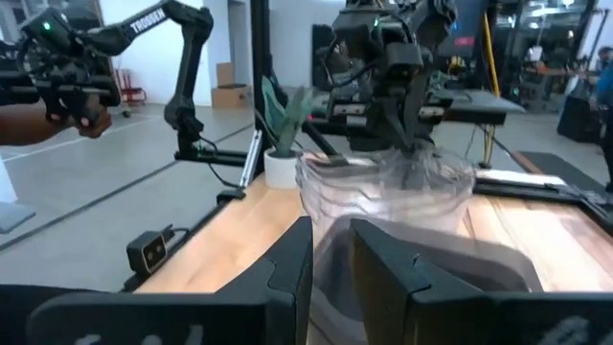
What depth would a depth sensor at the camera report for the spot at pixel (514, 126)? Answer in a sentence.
The distance between the camera and the spot at pixel (514, 126) comes out to 483.6 centimeters.

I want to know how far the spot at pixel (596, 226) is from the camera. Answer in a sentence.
In this image, the depth of the spot at pixel (596, 226) is roughly 60.0 centimeters.

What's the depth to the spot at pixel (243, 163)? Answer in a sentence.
By my estimate, the spot at pixel (243, 163) is 86.0 centimeters from the camera.

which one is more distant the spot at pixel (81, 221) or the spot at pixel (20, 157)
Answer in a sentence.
Between the spot at pixel (20, 157) and the spot at pixel (81, 221), the one that lies farther from the camera is the spot at pixel (20, 157).

